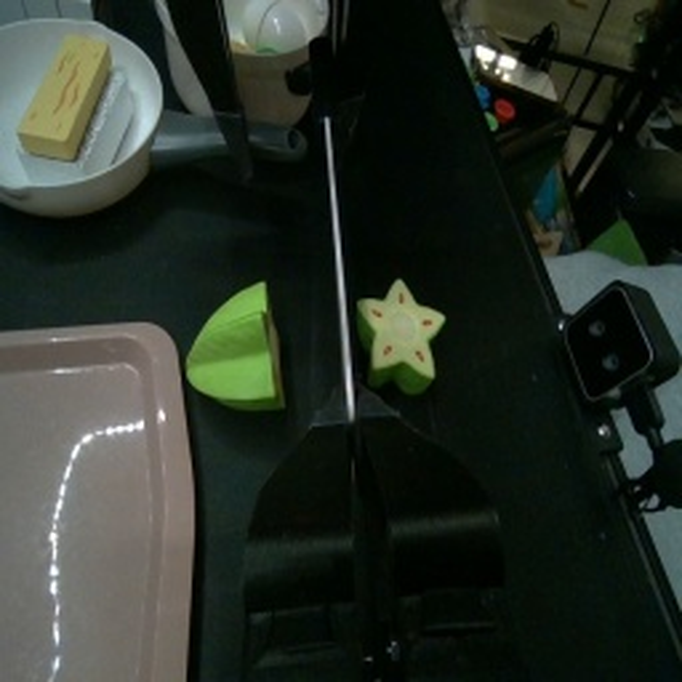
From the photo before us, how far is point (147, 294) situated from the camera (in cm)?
23.4

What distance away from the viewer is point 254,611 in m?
0.070
